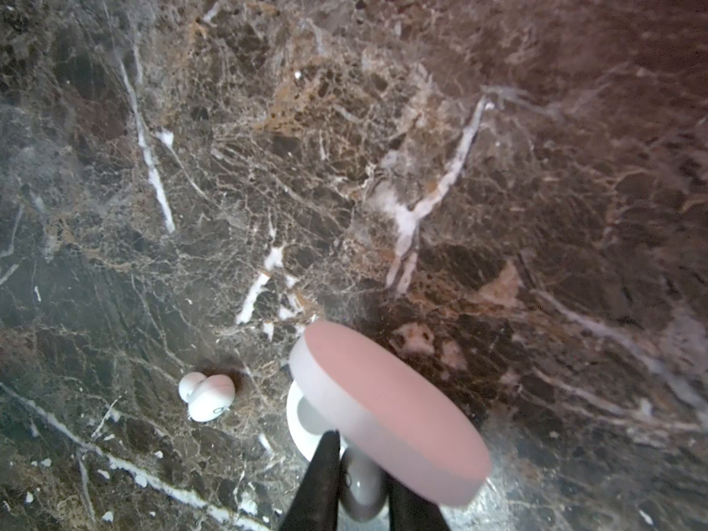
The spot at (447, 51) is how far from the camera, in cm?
10.7 cm or so.

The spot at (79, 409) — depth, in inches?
It's 6.8 in away.

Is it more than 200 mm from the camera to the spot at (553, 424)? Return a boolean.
False

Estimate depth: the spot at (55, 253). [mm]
That's 175 mm.

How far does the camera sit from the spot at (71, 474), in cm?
Close to 17.6 cm.

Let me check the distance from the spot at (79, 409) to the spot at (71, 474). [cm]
4.0 cm or so.

